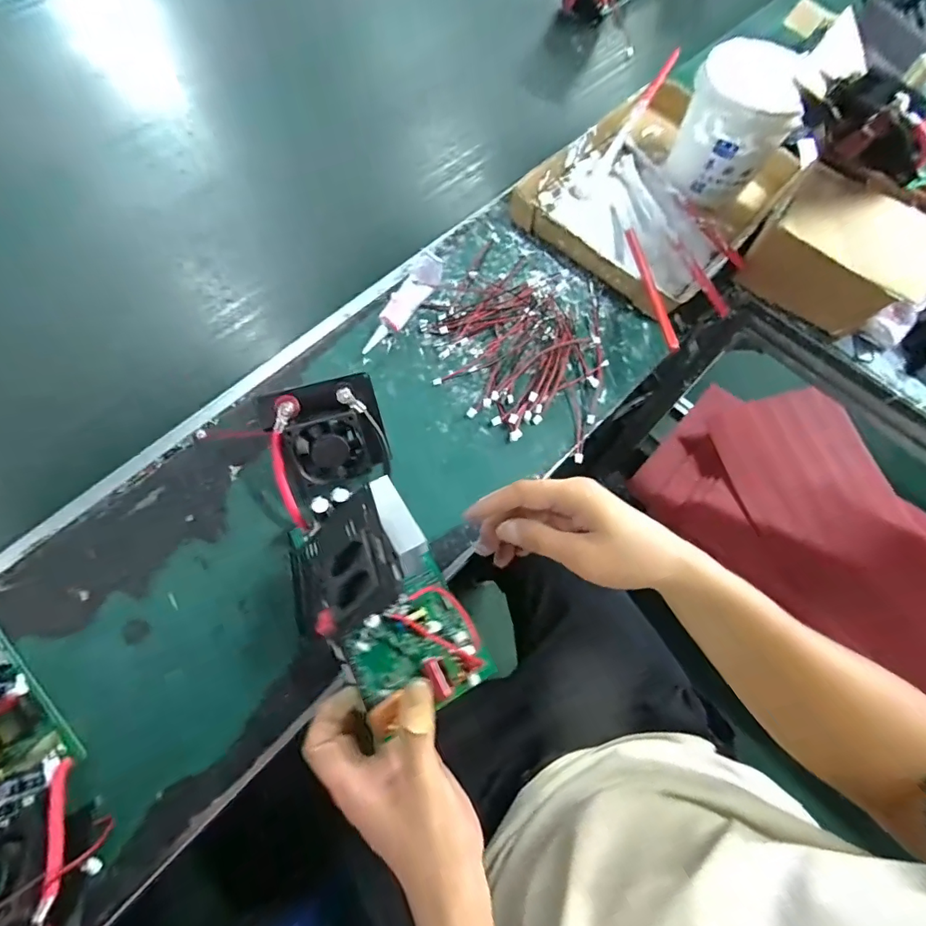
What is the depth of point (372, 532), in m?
0.317
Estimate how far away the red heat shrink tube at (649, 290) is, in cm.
48.4
